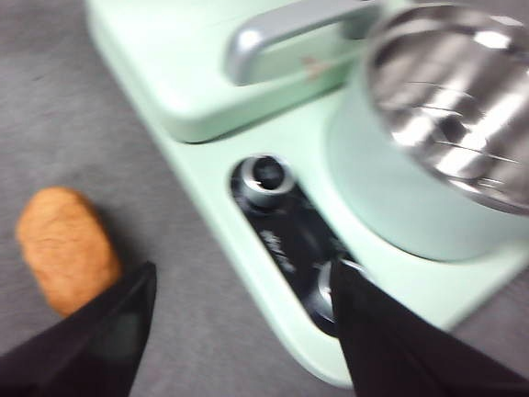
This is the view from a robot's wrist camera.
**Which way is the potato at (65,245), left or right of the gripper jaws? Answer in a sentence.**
In this image, the potato at (65,245) sits on the gripper's left.

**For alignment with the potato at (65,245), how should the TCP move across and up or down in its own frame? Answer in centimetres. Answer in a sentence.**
To line the gripper up with the potato at (65,245) in its own frame, it should move 11.3 centimetres to the left and 6.5 centimetres down.

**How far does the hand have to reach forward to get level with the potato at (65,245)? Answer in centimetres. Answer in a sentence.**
In the gripper's forward direction, the gap from the tips to the potato at (65,245) measures 12.5 centimetres.

